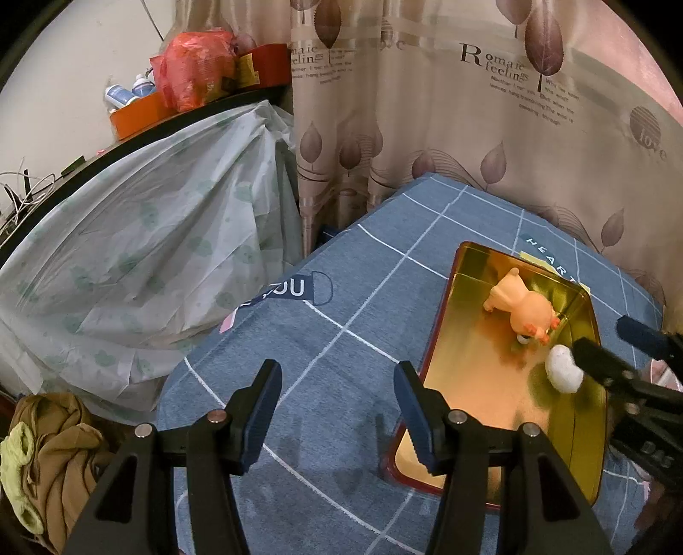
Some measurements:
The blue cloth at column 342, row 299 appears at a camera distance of 0.268 metres.
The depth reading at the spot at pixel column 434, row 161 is 0.482 metres.
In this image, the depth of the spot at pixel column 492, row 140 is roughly 0.365 metres.
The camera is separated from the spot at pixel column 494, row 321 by 0.239 metres.
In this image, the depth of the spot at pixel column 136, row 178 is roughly 0.378 metres.
